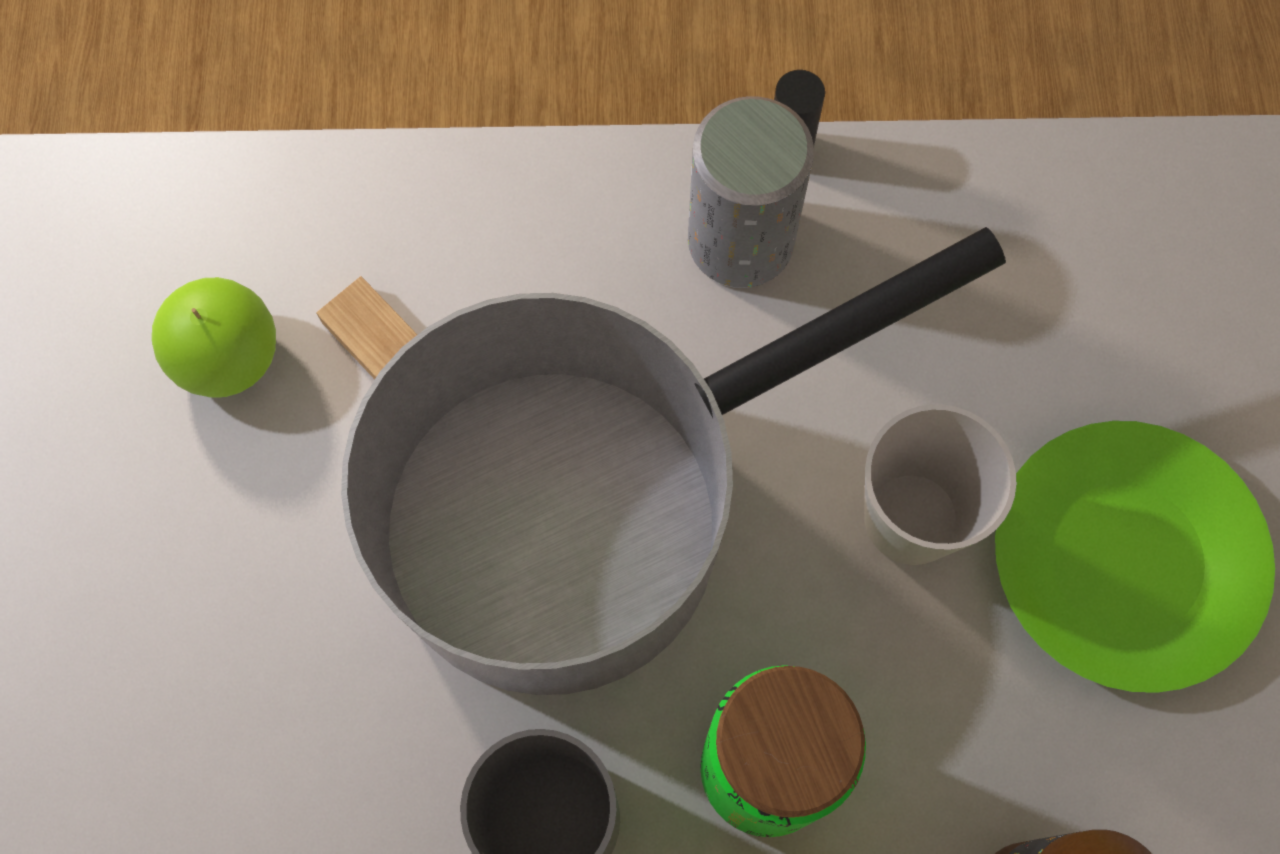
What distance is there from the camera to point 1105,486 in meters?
0.87

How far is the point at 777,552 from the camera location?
0.87 meters

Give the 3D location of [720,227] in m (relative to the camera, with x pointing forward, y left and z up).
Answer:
(0.842, -0.045, 0.112)

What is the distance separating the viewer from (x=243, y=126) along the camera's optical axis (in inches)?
66.11

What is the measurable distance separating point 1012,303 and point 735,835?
14.16 inches

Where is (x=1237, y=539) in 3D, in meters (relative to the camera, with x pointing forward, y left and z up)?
(0.855, -0.342, -0.064)

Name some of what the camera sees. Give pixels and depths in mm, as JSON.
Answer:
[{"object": "block", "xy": [366, 325], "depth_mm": 892}, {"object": "pot", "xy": [570, 473], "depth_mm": 878}]

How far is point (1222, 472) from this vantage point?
2.829 feet

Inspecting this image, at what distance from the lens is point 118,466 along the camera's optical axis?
2.903 ft

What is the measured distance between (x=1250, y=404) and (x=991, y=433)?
0.20m

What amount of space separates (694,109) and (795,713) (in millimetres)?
1110

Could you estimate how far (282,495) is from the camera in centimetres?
87.9

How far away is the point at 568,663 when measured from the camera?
2.404 feet

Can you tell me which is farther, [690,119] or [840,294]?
[690,119]

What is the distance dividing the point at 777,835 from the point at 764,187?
0.35 meters

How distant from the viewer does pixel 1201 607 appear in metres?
0.85

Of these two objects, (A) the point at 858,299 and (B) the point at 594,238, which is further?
(B) the point at 594,238

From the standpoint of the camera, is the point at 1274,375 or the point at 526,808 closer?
the point at 526,808
